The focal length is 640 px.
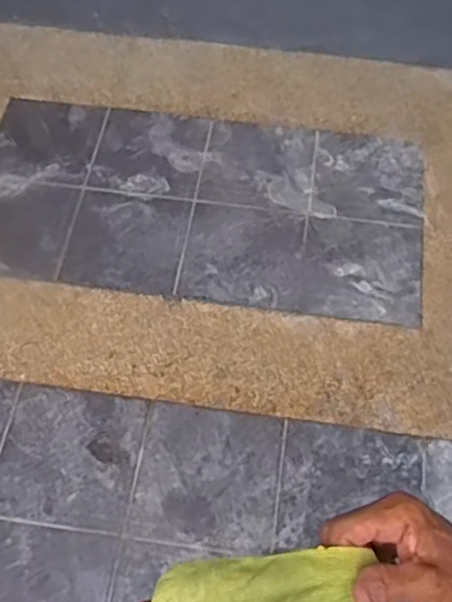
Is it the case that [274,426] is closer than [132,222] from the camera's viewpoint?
Yes

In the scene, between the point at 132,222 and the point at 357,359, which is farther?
the point at 132,222

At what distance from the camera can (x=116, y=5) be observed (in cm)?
192.6

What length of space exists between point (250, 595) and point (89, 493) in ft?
3.23

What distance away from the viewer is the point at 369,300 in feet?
5.03

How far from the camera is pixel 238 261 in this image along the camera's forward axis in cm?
159.5

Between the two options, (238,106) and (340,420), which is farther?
(238,106)

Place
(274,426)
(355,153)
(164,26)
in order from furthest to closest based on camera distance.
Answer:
1. (164,26)
2. (355,153)
3. (274,426)

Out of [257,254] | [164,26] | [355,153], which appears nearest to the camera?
[257,254]

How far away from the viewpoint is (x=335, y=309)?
1.51 meters

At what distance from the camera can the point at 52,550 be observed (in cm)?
126.1

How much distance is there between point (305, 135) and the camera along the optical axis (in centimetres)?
179.8

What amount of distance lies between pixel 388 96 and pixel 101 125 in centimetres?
82.1

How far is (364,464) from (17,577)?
2.410 ft

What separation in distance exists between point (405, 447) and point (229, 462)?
0.38m

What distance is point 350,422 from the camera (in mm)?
1391

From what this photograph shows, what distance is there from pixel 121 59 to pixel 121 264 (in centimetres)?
71.2

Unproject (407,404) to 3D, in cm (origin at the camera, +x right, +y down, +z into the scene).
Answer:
(40.3, 23.1, 140.0)

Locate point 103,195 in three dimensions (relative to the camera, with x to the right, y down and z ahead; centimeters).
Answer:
(-32.2, -27.6, 169.6)

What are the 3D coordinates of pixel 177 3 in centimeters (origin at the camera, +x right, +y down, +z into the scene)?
(-14.0, -86.1, 189.7)

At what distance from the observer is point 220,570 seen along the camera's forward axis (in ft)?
1.34

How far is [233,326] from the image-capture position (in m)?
1.50

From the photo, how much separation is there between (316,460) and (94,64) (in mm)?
1322
